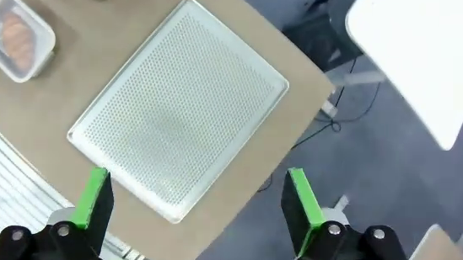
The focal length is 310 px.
How much distance separates the camera from the baking tray at (180, 109)? No need to be exact. Use a full sentence.
Answer:
Measured from the camera, the baking tray at (180, 109) is 0.65m away.
How broad is the baking tray at (180, 109)? No need to be exact. Use a full sentence.
Answer:
The baking tray at (180, 109) is approximately 0.41m in width.
